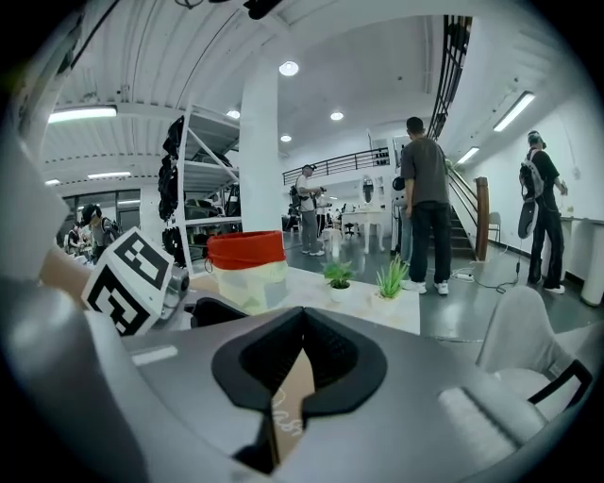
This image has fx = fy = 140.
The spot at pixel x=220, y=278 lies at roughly 11.4 in from the camera.
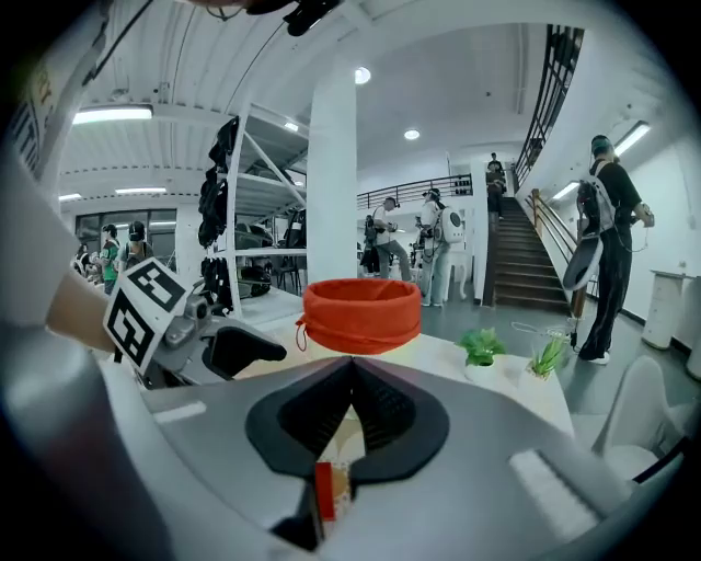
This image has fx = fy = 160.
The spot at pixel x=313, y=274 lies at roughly 39.5 in from the camera.
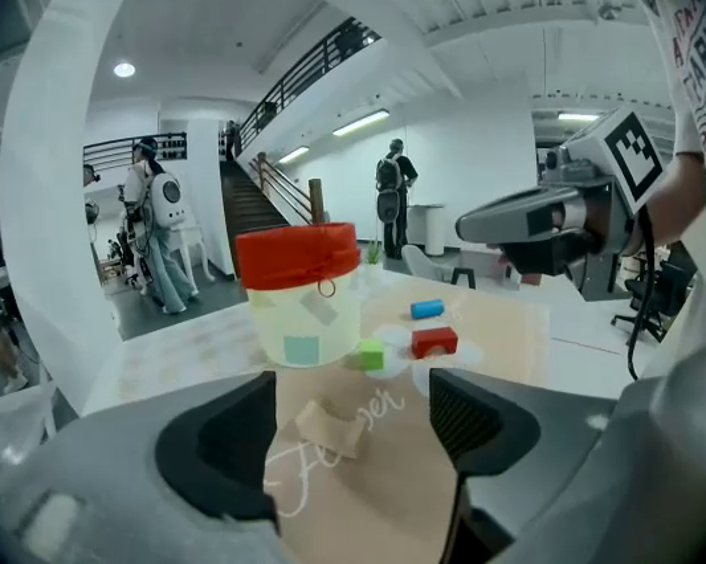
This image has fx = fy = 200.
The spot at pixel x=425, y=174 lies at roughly 113.2 in from the camera.
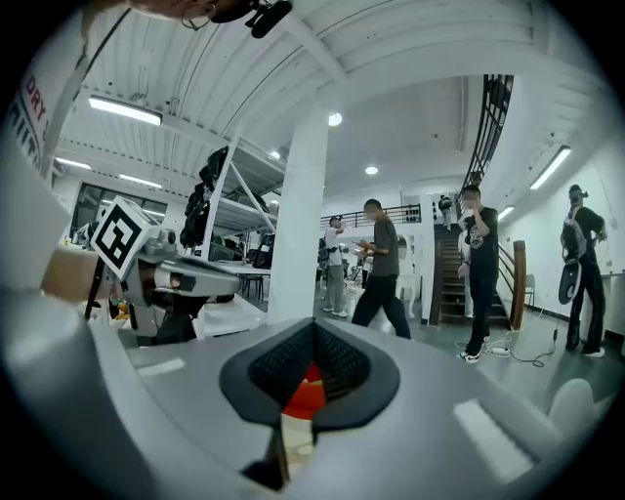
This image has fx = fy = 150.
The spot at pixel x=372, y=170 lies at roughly 219.7 in from the camera.
